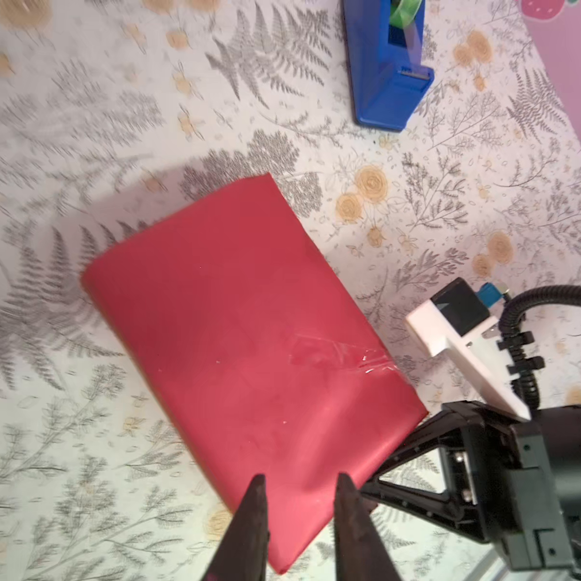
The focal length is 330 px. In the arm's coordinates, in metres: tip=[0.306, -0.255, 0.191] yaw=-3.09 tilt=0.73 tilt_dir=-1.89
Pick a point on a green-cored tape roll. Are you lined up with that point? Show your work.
Green-cored tape roll: at (399, 21)
Where the gripper would land if lowered vertically: (247, 437)
Error right in the image ≈ 0.139 m
Error up in the image ≈ 0.344 m
Image right, in the arm's axes = (cos(yaw), sin(yaw)) = (cos(-3.09), sin(-3.09)) = (-0.999, -0.052)
Image up, in the arm's axes = (-sin(yaw), cos(yaw)) = (0.052, -0.999)
Move = error right × image right + error up × image up = 0.139 × (-0.999, -0.052) + 0.344 × (0.052, -0.999) = (-0.121, -0.351) m
Goal = tip + move = (0.306, -0.255) + (-0.121, -0.351) = (0.185, -0.606) m
Length of the move = √((-0.121)² + (-0.351)²) = 0.371 m
Lined up (within 0.02 m)? 0.371 ≥ 0.02, so no
